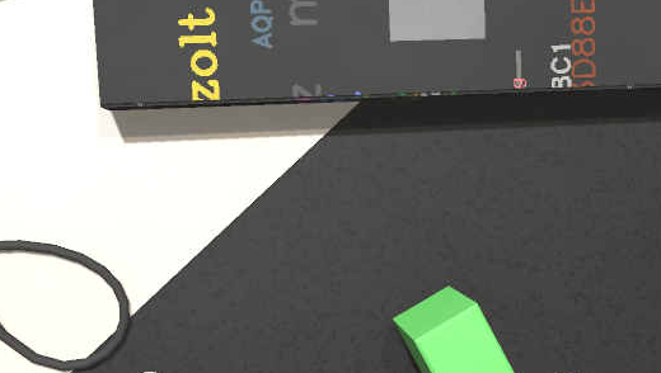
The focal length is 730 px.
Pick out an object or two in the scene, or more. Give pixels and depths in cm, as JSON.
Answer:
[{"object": "block", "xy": [456, 352], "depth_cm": 22.6}]

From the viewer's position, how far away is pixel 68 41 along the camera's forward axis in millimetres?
232

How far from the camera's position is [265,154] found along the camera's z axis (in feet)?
0.799

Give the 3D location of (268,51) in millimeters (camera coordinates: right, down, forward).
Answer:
(-19, -41, 222)

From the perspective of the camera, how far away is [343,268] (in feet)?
0.822

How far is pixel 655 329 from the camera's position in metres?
0.269

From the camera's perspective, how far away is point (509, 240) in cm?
25.9

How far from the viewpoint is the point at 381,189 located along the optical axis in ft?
0.823

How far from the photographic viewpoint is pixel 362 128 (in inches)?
9.80

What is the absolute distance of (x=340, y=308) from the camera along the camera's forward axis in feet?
0.824

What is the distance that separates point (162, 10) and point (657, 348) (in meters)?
0.212

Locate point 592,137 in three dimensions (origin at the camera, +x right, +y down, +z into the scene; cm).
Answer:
(9.4, -1.7, 26.2)
